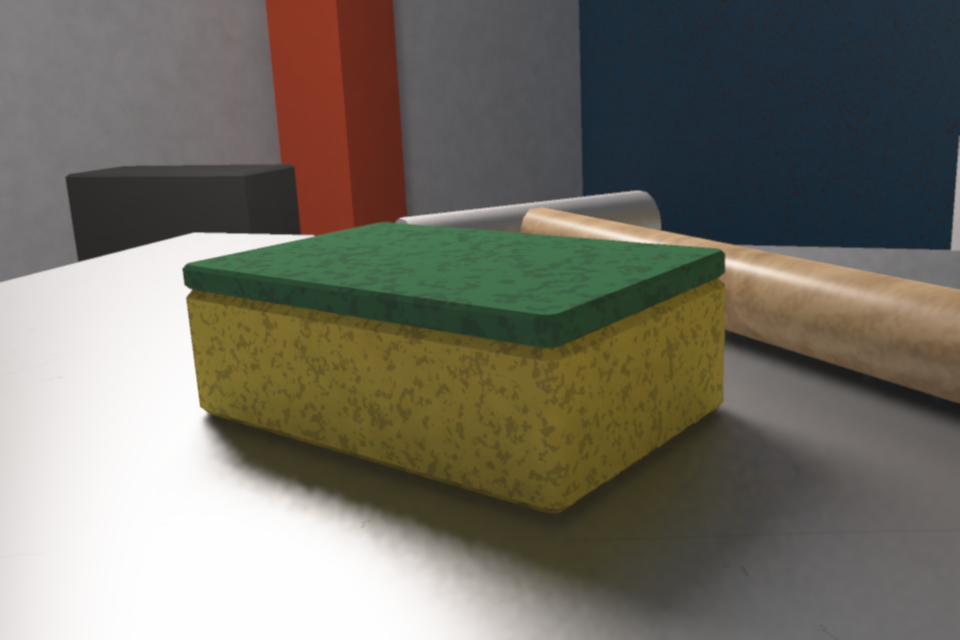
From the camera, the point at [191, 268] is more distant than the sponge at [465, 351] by 4.9 centimeters.
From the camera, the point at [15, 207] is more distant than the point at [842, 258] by 213.9 centimeters.
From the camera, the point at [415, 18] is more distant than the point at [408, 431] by 318.9 centimeters.
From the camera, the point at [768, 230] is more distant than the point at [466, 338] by 340.5 centimeters.
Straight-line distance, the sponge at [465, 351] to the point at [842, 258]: 25.7 centimeters.
